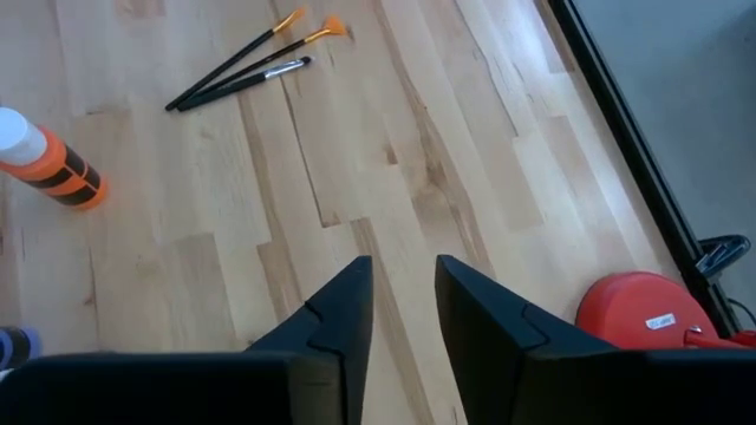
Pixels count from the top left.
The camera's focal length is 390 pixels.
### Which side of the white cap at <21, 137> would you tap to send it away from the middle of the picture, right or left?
right

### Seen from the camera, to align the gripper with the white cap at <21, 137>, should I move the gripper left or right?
left

